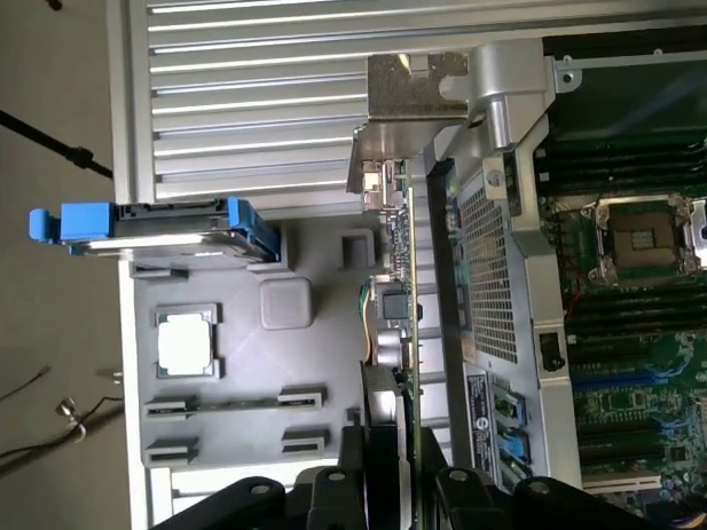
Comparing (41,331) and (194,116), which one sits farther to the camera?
(41,331)

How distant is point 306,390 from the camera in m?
0.38

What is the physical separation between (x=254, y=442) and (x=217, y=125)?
11.27 inches

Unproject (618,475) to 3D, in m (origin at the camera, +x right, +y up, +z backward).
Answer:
(0.216, -0.172, -0.362)

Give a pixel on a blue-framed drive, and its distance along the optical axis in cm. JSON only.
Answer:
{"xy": [160, 227], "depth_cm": 24.9}

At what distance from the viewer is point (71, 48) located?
1.32 meters

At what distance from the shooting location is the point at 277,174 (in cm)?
41.2

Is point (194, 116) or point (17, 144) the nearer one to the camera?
point (194, 116)

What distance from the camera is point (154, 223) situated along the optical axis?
9.81 inches

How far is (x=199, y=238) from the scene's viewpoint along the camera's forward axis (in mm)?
253

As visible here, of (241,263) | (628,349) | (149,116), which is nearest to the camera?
(241,263)

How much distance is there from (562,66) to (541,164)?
149 mm

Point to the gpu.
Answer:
(402, 290)

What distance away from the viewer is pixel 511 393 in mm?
267

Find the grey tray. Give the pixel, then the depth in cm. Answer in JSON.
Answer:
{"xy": [314, 337], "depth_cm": 39.5}

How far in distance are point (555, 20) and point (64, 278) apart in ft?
4.37

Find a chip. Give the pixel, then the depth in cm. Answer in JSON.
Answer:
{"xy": [188, 341], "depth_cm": 37.8}

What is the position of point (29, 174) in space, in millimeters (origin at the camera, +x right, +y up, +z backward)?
(-935, 261, -1289)

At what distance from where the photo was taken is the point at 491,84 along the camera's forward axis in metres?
0.24

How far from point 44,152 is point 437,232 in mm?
1356

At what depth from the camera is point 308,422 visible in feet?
1.27
